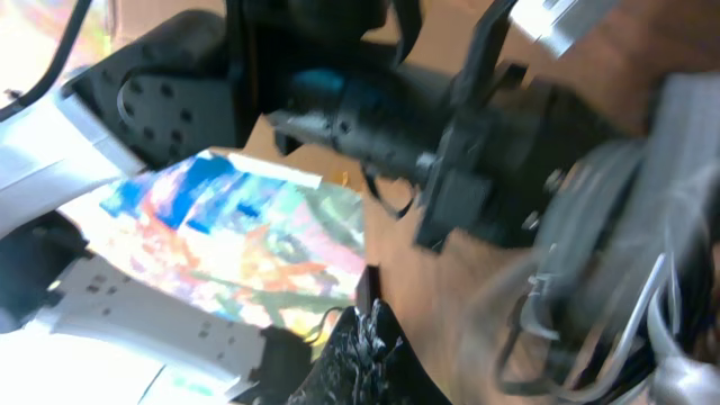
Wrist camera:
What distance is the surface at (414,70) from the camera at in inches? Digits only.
6.7
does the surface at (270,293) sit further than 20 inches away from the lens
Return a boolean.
True
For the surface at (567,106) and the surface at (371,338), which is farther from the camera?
surface at (567,106)
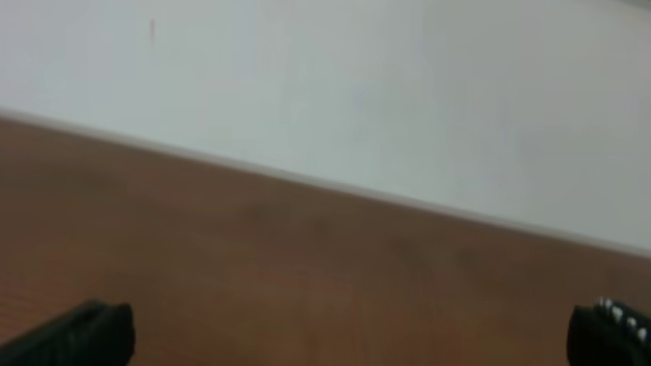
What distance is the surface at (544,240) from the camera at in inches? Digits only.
28.5
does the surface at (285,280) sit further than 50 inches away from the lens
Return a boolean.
False
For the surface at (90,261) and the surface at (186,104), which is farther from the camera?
surface at (186,104)
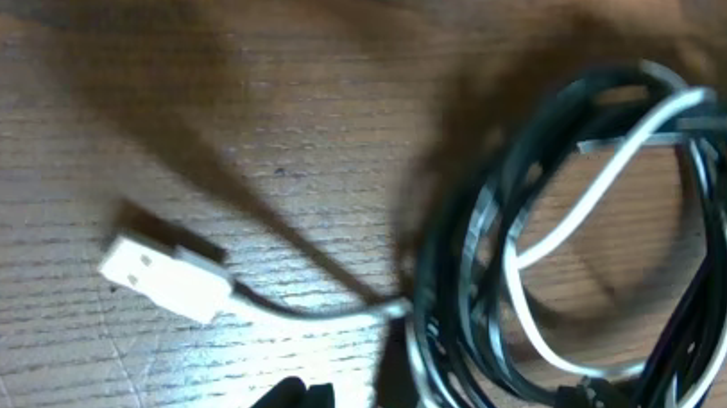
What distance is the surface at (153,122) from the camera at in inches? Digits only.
5.5
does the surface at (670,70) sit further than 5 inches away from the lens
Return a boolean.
True
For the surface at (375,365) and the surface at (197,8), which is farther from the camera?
surface at (375,365)
